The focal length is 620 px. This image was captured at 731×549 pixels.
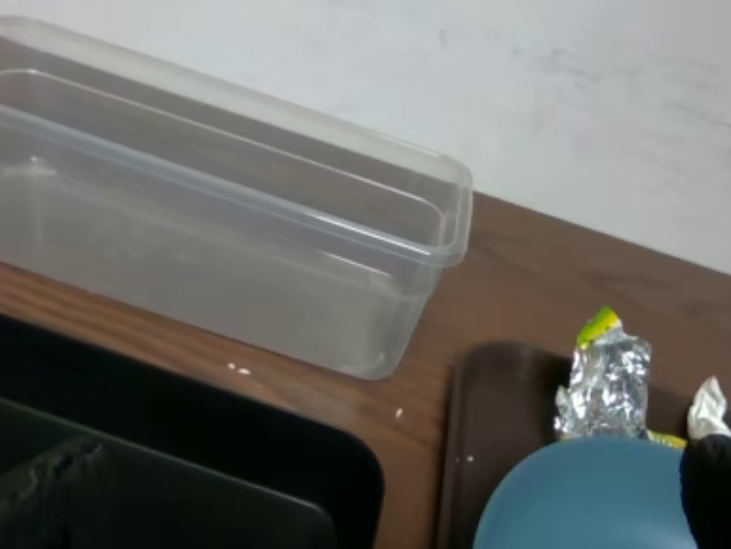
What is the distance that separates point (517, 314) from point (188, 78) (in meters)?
0.283

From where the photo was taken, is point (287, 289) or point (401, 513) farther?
point (287, 289)

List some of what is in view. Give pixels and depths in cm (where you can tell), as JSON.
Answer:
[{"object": "foil ball", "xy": [604, 384], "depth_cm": 33.7}, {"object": "clear tub", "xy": [164, 213]}, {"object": "yellow-green wrapper", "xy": [599, 321], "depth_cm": 35.1}, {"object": "black tray", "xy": [211, 521], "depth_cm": 26.3}]

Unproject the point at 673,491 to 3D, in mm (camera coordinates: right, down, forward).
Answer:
(144, 101, 283)

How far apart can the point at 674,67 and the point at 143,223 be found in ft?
1.543

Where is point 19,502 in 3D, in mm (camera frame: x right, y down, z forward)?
(-41, 27, 76)

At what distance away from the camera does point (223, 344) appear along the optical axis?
353 millimetres

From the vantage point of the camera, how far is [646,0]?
506 mm

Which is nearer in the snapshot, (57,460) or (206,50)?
(57,460)

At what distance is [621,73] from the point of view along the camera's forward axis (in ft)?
1.770

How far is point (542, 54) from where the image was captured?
21.36 inches

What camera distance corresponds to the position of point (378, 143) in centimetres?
39.3

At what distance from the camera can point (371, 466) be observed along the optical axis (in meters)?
0.259

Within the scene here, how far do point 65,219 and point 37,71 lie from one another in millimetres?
144

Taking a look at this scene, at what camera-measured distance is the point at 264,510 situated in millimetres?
273

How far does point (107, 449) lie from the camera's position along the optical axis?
0.279m

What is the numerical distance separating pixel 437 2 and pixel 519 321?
0.293 m

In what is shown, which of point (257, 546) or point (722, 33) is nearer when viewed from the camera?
point (257, 546)
